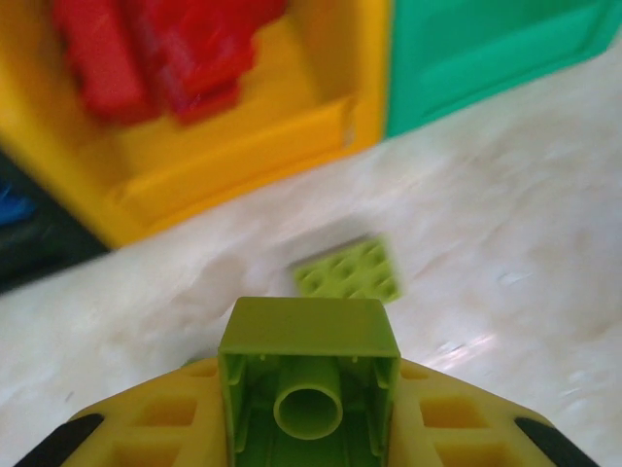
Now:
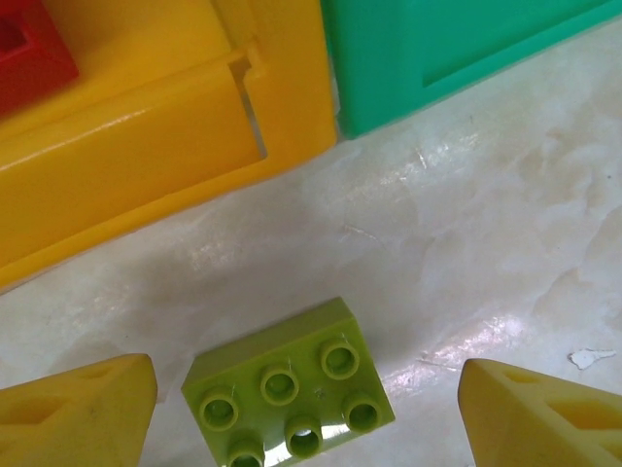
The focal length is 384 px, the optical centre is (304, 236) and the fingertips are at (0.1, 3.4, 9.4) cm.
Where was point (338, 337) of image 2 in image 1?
[375, 247]
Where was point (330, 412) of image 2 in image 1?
[368, 289]
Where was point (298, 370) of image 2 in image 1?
[352, 264]
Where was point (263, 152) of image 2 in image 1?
[349, 141]
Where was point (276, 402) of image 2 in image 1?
[341, 279]
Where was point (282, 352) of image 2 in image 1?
[344, 254]
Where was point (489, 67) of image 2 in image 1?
[455, 107]
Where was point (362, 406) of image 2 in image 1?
[384, 287]
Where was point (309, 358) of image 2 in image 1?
[359, 258]
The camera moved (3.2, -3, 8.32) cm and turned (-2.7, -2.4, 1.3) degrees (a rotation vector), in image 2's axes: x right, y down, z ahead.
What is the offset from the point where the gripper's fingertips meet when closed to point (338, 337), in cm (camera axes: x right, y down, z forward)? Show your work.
Same point in image 1: (375, 247)
Lens distortion: small
Corrected for the turn = (375, 247) rotated by (2.7, 2.4, -1.3) degrees = (392, 227)
Shift in y = 227 - 337 = -110 px
Pixels from centre = 227 - 236 = -9 px
Depth = (focal length * move down - pixels from centre * move ahead) / shift = (384 * (-3) - (-9) * 8.32) / (-110) = (-1152 - (-74.88)) / (-110) = -1077.12 / (-110) = 9.8 cm
Right of the camera = (x - centre x) * depth / focal length = (338 - 304) * 9.8 / 384 = 0.9 cm
Down from the camera = (y - centre y) * depth / focal length = (337 - 236) * 9.8 / 384 = 2.6 cm
From the fingertips = (right, down, depth) - fingertips = (0.9, 2.6, 9.8) - (0.1, 3.4, 9.4) = (0.8, -0.8, 0.4) cm
Between the fingers? maybe
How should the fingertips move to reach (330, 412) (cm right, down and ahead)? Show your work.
Same point in image 1: (368, 289)
Lens distortion: small
Corrected for the turn = (368, 289) rotated by (2.7, 2.4, -1.3) degrees = (385, 269)
Shift in y = 269 - 412 = -143 px
Pixels from centre = 269 - 236 = 33 px
Depth = (focal length * move down - pixels from centre * move ahead) / shift = (384 * (-3) - 33 * 8.32) / (-143) = (-1152 - 274.56) / (-143) = -1426.56 / (-143) = 10.0 cm
Right of the camera = (x - centre x) * depth / focal length = (330 - 304) * 10.0 / 384 = 0.7 cm
Down from the camera = (y - centre y) * depth / focal length = (412 - 236) * 10.0 / 384 = 4.6 cm
From the fingertips = (right, down, depth) - fingertips = (0.7, 4.6, 10.0) - (0.1, 3.4, 9.4) = (0.6, 1.2, 0.6) cm
Between the fingers? maybe
